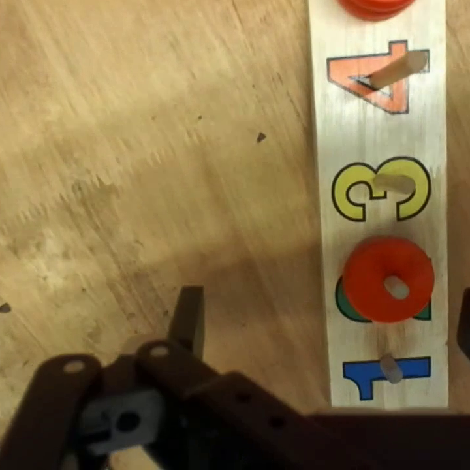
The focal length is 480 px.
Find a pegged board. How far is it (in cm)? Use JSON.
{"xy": [379, 126], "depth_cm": 20.3}
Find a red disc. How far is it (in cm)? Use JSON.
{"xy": [385, 256], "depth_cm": 19.5}
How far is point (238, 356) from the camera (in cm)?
22.7
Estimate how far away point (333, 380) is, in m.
0.223
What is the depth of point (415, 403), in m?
0.221
